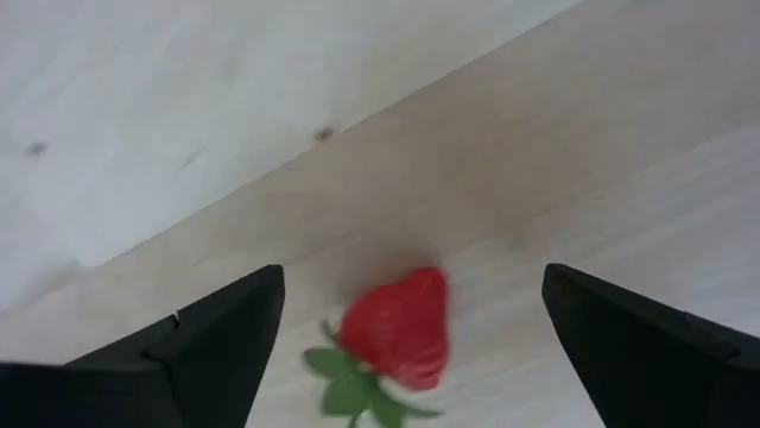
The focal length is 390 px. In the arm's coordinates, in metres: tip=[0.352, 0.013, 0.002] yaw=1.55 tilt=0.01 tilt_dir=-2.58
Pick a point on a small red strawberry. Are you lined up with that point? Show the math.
Small red strawberry: at (398, 327)
Where the gripper would land: (416, 271)
Error right in the picture ≈ -0.006 m
Error up in the picture ≈ -0.015 m
Picture right, in the arm's axes = (cos(yaw), sin(yaw)) = (cos(1.55), sin(1.55)) = (0.021, 1.000)
Picture up, in the arm's axes = (-sin(yaw), cos(yaw)) = (-1.000, 0.021)
Move = error right · picture right + error up · picture up = -0.006 · (0.021, 1.000) + (-0.015) · (-1.000, 0.021) = (0.015, -0.006) m
Target = tip + move = (0.352, 0.013) + (0.015, -0.006) = (0.367, 0.007) m
Distance to move = √(0.015² + (-0.006)²) = 0.016 m
Lined up (within 0.02 m)? 0.016 < 0.02, so yes
